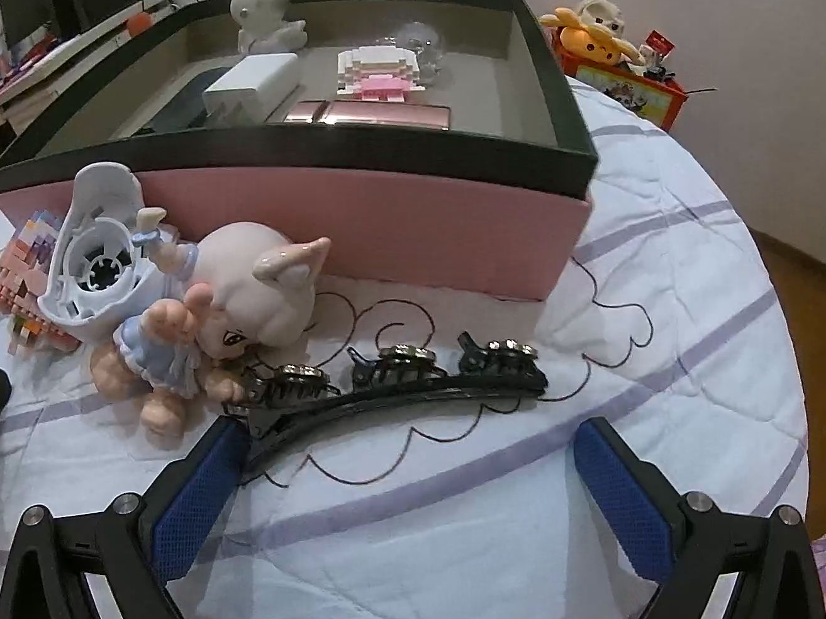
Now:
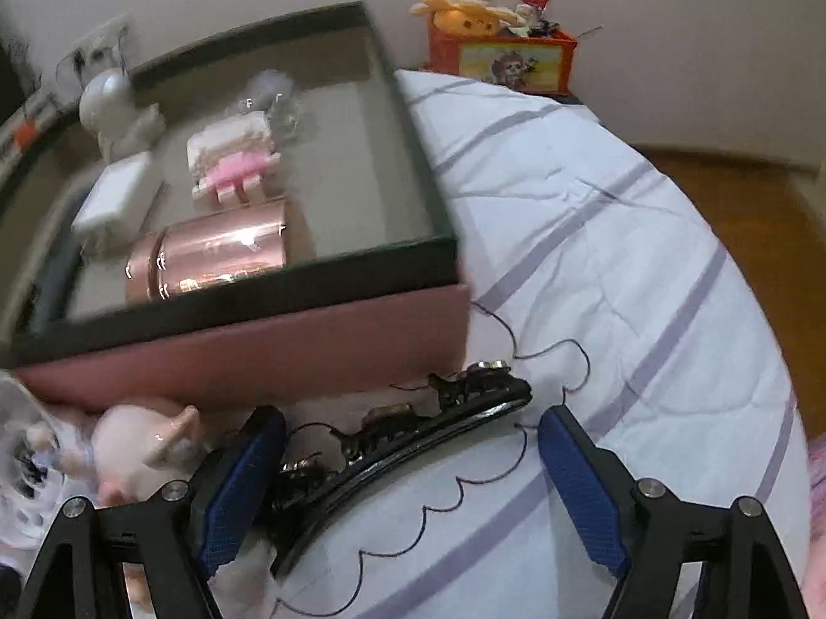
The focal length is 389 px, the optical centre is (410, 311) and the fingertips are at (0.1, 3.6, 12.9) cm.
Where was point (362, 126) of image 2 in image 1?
[494, 91]
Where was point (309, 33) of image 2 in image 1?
[461, 2]
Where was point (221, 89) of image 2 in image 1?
[366, 26]
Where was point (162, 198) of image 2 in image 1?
[295, 97]
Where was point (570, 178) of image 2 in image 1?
[663, 189]
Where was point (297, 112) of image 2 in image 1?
[438, 64]
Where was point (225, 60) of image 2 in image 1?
[374, 2]
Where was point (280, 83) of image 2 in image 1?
[427, 35]
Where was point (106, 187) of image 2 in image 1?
[247, 68]
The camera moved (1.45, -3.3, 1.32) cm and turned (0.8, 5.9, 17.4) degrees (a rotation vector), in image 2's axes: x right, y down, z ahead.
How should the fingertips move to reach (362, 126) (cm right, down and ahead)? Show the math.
Match in image 1: (494, 91)
Lens distortion: too large to triangulate
Depth by eye: about 19.6 cm
Right of the camera: about -2.6 cm
Down from the camera: about -10.2 cm
From the fingertips = (right, down, depth) - fingertips = (-2.6, -10.2, 19.6) - (0.1, 3.6, 12.9) = (-2.7, -13.8, 6.7) cm
If I closed now, would that point be between the fingertips? no
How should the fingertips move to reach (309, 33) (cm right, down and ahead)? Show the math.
Match in image 1: (461, 2)
Lens distortion: too large to triangulate
Depth by eye: about 20.5 cm
Right of the camera: about -6.8 cm
Down from the camera: about -18.7 cm
From the fingertips = (right, down, depth) - fingertips = (-6.8, -18.7, 20.5) - (0.1, 3.6, 12.9) = (-6.9, -22.3, 7.6) cm
If I closed now, would that point be between the fingertips? no
